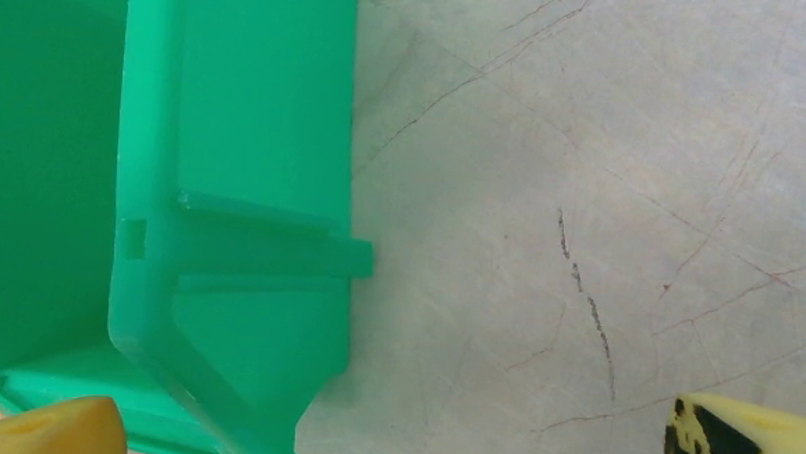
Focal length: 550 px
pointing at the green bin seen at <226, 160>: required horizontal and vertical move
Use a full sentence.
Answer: To aim the arm at the green bin seen at <226, 160>, jog it 3.3 cm to the left and 3.4 cm up.
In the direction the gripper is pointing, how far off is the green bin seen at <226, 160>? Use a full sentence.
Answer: To be level with the green bin seen at <226, 160>, the gripper must still advance 3.5 cm.
